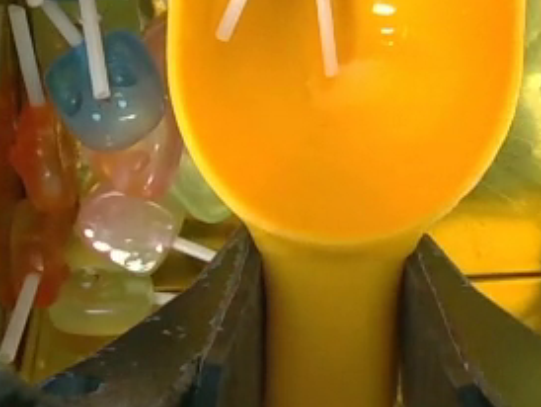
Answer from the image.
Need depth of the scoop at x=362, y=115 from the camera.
approx. 12.6 centimeters

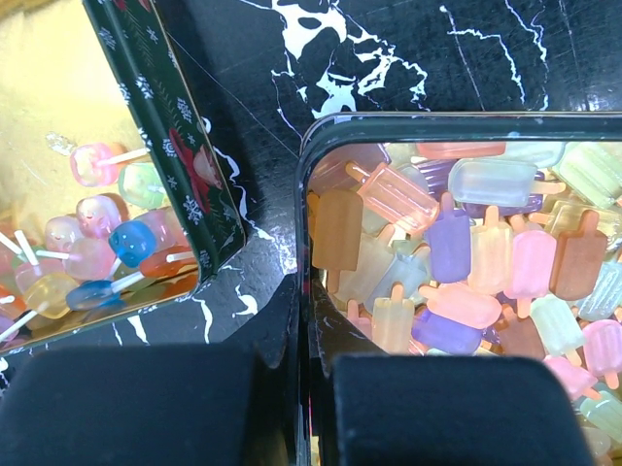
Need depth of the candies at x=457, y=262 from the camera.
approx. 14.3 centimeters

